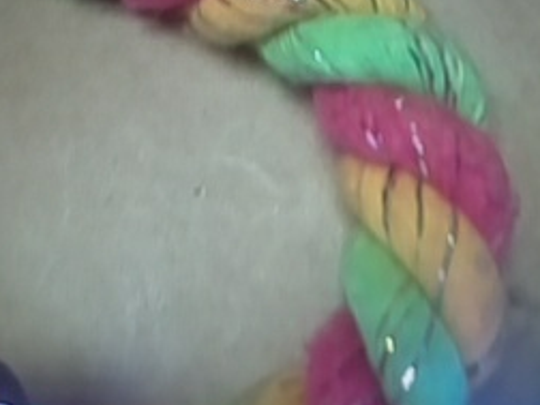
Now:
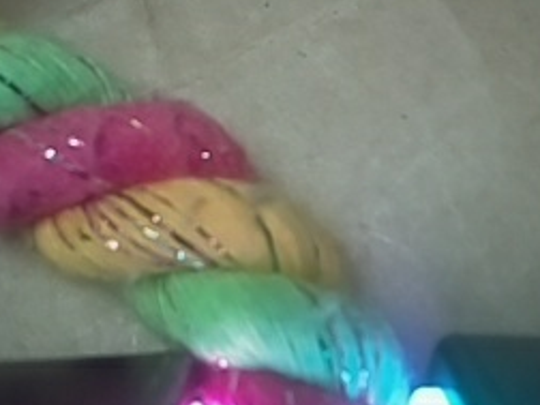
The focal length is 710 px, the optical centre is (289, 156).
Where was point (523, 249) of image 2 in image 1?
[472, 57]
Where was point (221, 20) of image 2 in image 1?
out of view
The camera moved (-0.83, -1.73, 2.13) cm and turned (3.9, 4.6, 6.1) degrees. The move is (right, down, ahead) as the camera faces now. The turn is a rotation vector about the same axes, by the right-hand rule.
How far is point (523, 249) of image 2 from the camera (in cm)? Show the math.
In image 1: (472, 57)
Lens distortion: small
With the camera's turn undone = (472, 57) rotated by (-3.9, -4.6, -6.1) degrees = (403, 92)
Disparity in y = 92 - 249 = -157 px
Pixels from centre = 92 - 156 = -64 px
Depth = (focal length * move down - pixels from centre * move ahead) / disparity = (710 * (-1.73) - (-64) * 2.13) / (-157) = (-1228.3 - (-136.32)) / (-157) = -1091.98 / (-157) = 7.0 cm
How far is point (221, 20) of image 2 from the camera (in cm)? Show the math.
In image 1: out of view, so can't triangulate
Depth: about 7.4 cm
